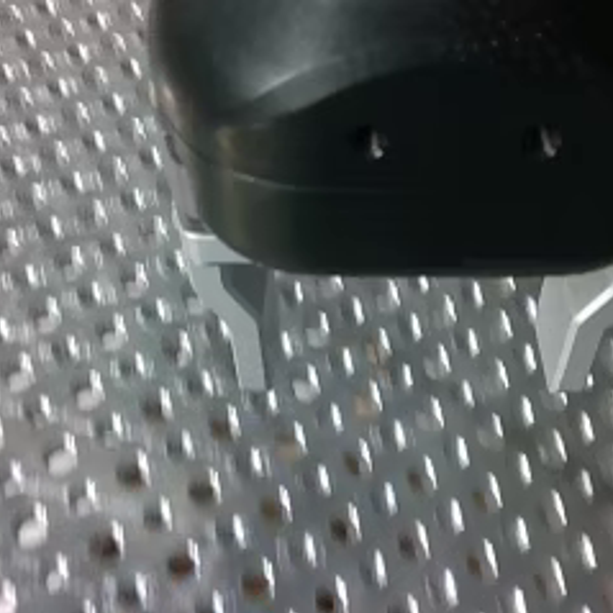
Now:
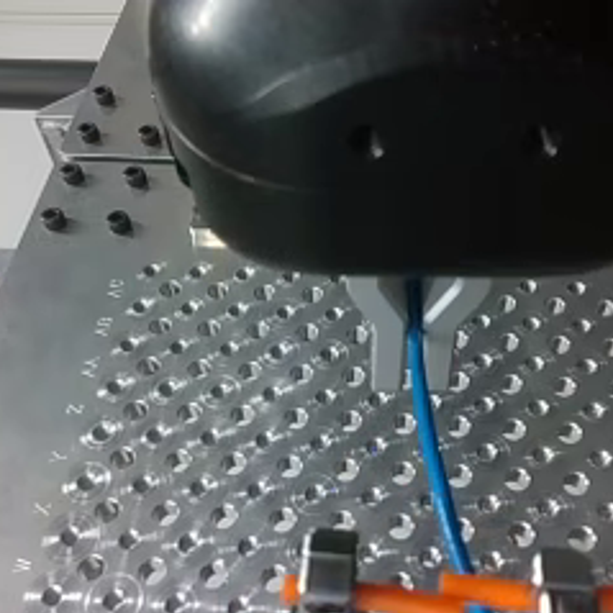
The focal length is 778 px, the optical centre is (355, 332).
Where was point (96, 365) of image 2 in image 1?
out of view
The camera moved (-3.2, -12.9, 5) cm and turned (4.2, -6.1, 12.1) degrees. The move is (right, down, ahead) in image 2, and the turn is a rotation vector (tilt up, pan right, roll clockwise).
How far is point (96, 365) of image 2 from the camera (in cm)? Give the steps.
In image 1: out of view, so can't triangulate
Estimated depth ≈ 30.4 cm
